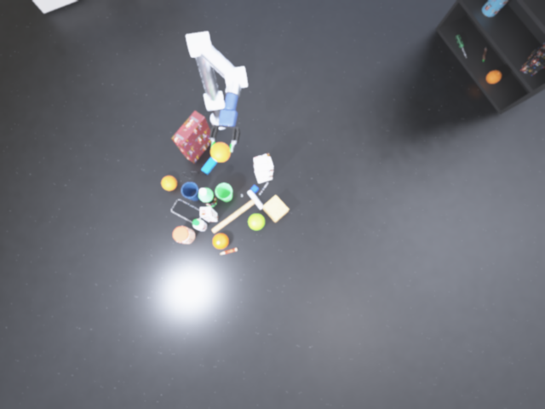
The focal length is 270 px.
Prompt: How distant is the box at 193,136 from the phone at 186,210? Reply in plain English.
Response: The real-world distance between the phone at 186,210 and the box at 193,136 is approximately 0.37 metres.

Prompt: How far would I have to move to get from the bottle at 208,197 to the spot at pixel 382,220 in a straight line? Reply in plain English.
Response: The estimated distance from the spot at pixel 382,220 to the bottle at 208,197 is 0.88 metres.

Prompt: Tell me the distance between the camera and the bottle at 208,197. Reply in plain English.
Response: Looking through the camera, the bottle at 208,197 is about 1.23 metres away.

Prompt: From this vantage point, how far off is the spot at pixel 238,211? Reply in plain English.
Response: The z-distance from the camera to the spot at pixel 238,211 is 1.35 metres.

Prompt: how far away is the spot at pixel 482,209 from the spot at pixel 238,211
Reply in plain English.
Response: The segment joining the spot at pixel 238,211 and the spot at pixel 482,209 has a length of 1.28 metres.

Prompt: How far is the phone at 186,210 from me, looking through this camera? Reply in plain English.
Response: The phone at 186,210 appears at a camera distance of 1.36 metres.

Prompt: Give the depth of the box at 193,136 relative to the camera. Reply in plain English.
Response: Measured from the camera, the box at 193,136 is 1.25 metres away.

